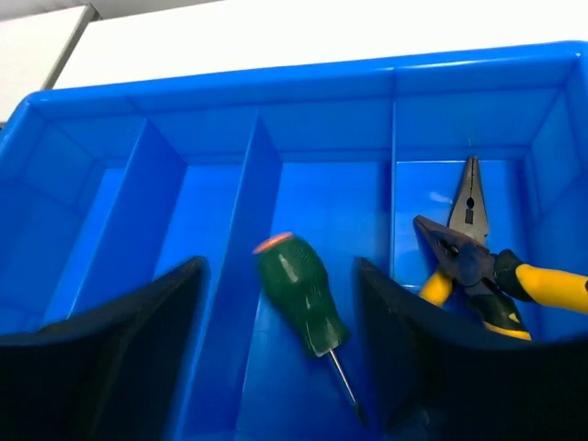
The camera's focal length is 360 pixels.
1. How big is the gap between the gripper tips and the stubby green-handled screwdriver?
~4.1 centimeters
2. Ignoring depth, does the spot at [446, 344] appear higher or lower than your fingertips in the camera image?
lower
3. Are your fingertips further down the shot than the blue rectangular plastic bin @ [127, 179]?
yes
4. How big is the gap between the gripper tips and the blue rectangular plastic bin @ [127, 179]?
~13.5 centimeters
